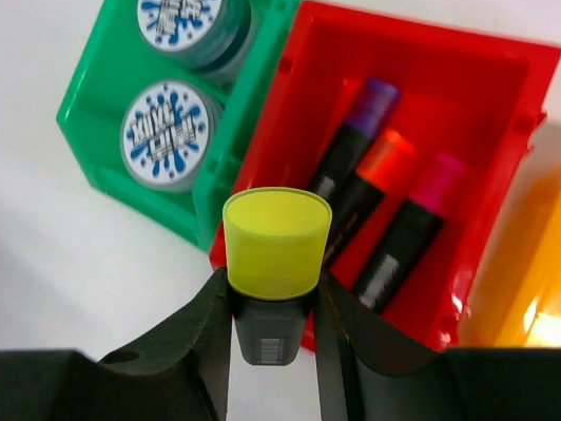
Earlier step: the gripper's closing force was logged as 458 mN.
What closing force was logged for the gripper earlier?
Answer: 458 mN
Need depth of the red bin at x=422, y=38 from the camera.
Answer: approx. 0.19 m
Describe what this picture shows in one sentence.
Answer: A black gripper holds a yellow-capped marker near a red bin of capped markers and a green bin with two round, white-lidded containers.
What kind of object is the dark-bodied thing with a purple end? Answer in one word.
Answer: Marker
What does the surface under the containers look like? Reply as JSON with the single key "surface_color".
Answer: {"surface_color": "white"}
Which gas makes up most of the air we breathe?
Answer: Nitrogen
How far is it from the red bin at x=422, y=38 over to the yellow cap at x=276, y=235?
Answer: approx. 0.14 m
